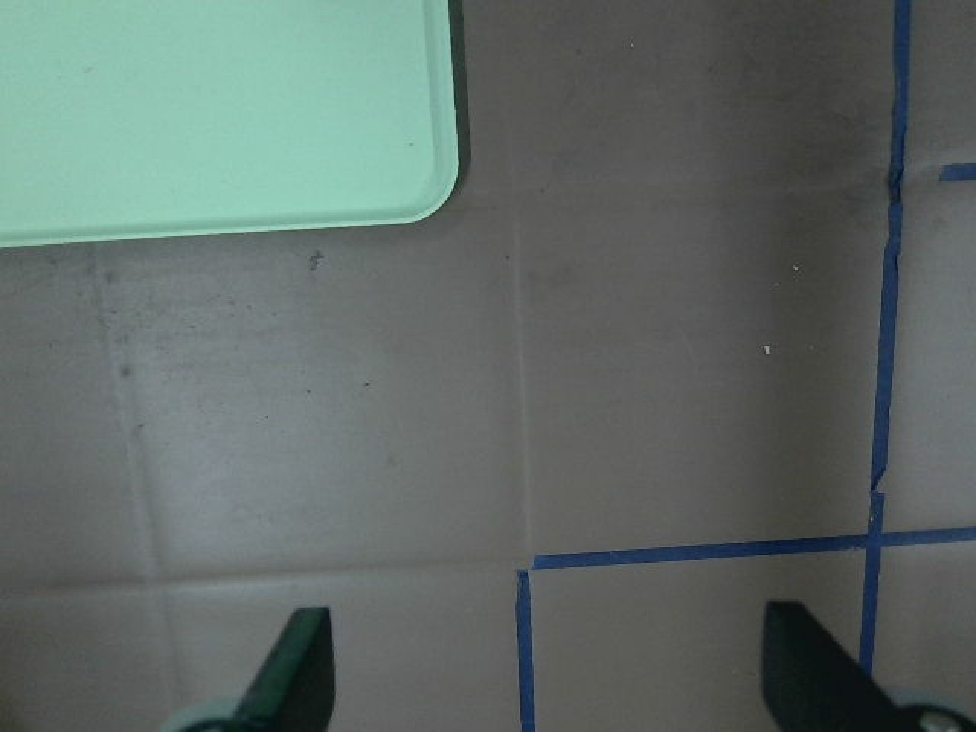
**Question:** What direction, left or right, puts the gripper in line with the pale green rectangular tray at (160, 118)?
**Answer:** Left, no doubt.

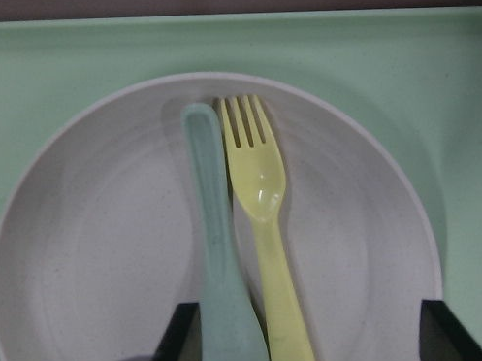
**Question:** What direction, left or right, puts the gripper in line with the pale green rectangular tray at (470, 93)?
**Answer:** Right, no doubt.

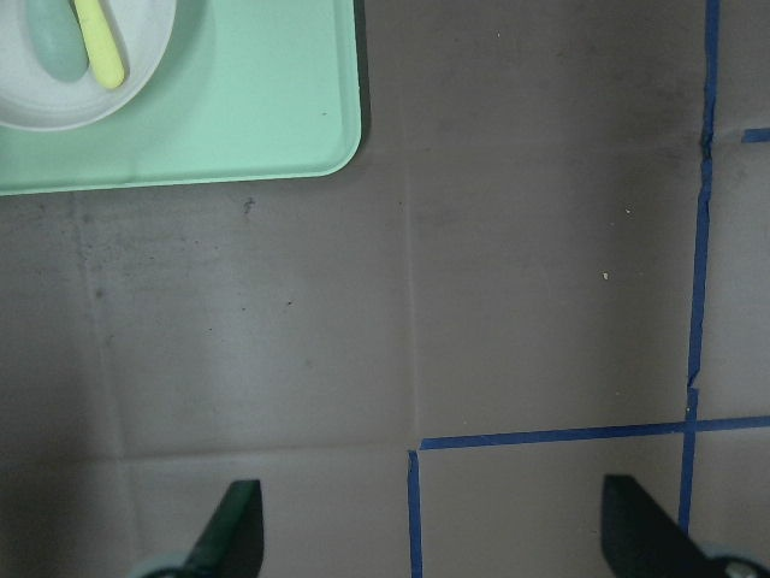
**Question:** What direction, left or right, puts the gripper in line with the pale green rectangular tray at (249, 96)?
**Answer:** Left, no doubt.

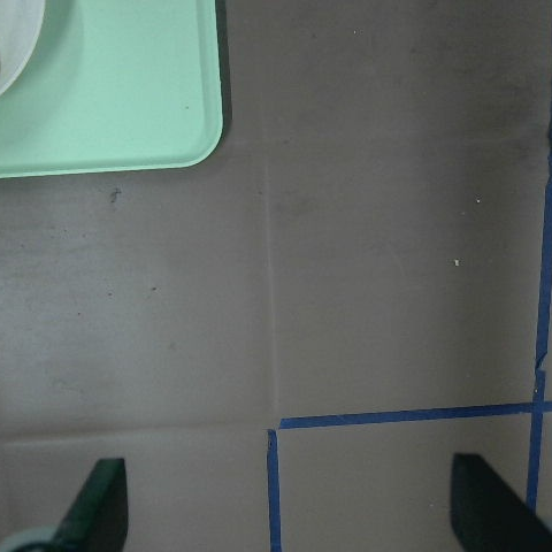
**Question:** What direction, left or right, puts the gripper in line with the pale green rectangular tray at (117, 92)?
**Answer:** Left, no doubt.

